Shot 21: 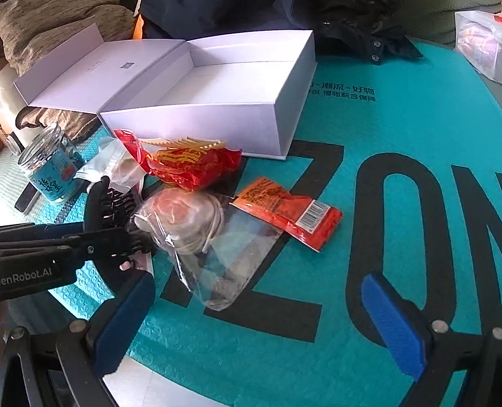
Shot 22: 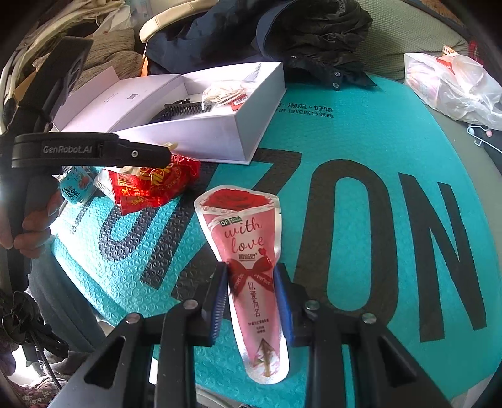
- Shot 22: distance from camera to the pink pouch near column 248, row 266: 12.1 cm
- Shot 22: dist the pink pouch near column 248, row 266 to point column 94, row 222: 22.3 cm
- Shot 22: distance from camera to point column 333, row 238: 14.0 cm
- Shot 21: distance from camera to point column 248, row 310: 14.8 cm
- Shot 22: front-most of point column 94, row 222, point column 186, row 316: Point column 186, row 316
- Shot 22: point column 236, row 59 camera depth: 29.6 cm
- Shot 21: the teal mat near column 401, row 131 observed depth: 22.1 cm
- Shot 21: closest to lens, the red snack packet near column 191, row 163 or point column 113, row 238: Point column 113, row 238
